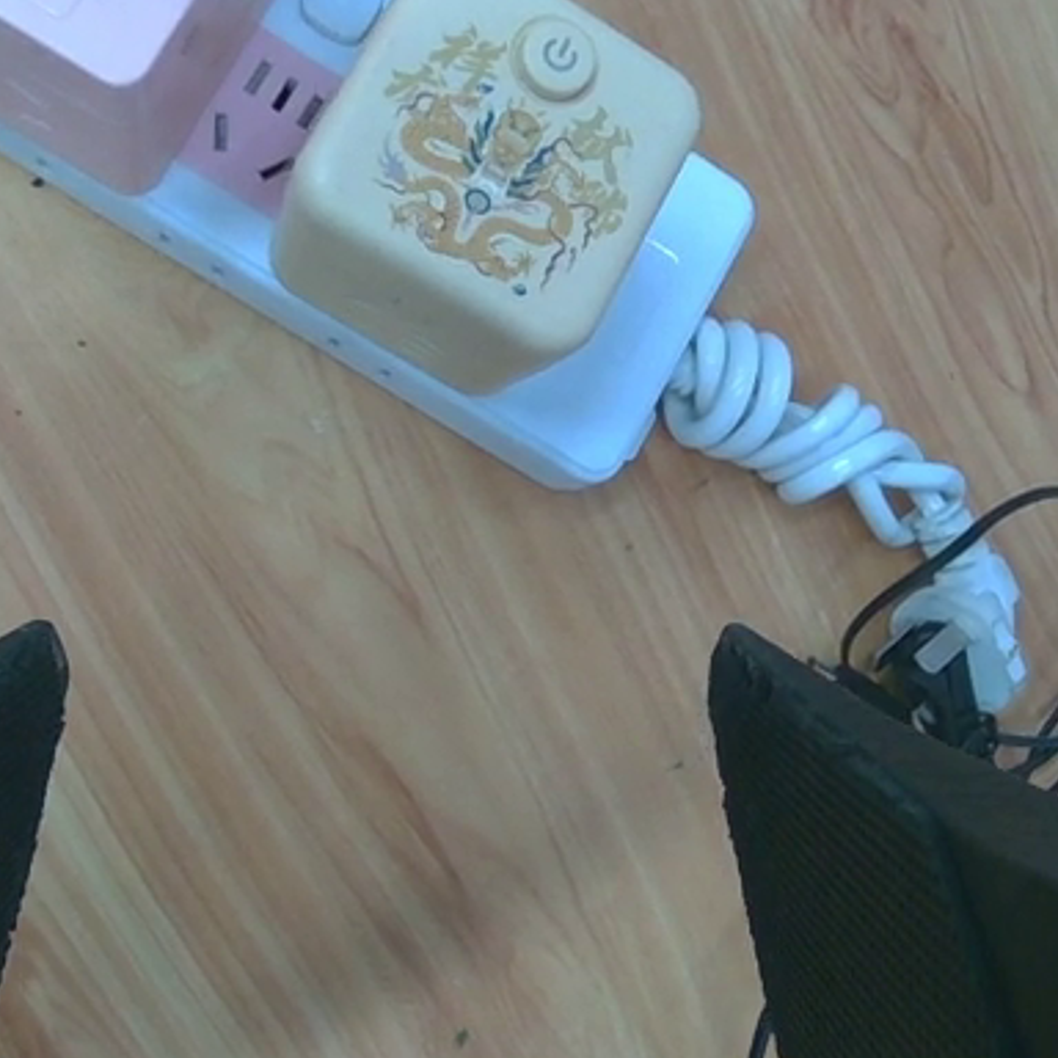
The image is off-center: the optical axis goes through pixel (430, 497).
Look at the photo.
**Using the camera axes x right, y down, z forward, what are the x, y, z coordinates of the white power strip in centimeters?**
(2.8, -1.6, 25.6)

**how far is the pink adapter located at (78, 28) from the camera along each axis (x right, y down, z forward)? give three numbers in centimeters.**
(-5.4, -7.1, 18.0)

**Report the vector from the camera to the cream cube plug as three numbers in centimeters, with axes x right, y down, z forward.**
(1.3, -6.1, 19.4)

